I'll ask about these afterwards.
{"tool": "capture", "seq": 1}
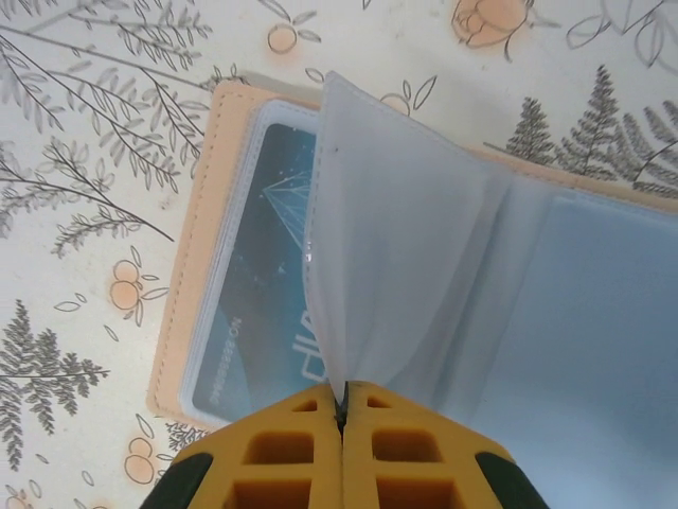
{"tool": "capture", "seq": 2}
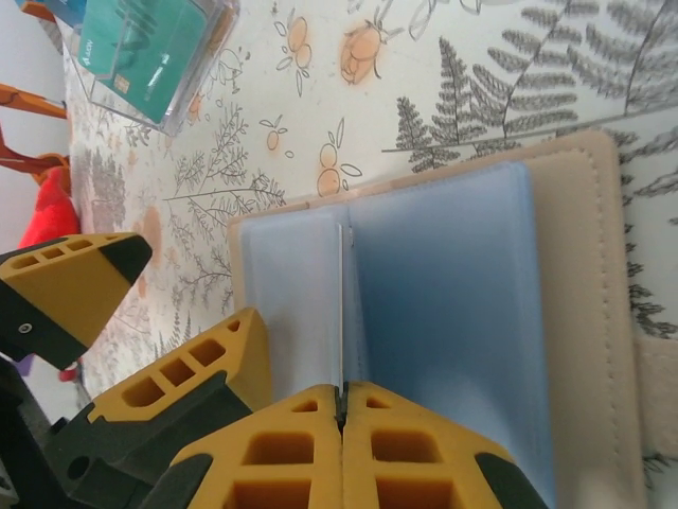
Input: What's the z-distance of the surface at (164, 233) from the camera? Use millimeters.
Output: 296
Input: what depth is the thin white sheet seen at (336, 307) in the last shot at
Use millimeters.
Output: 144
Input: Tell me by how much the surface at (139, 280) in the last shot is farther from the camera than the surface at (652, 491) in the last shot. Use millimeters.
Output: 272
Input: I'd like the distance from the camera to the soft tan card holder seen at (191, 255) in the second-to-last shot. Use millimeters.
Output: 131
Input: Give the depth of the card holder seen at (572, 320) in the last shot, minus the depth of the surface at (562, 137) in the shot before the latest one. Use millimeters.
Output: -26
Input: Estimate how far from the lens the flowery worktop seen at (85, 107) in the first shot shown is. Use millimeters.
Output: 133
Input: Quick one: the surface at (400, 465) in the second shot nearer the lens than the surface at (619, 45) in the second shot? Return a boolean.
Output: true
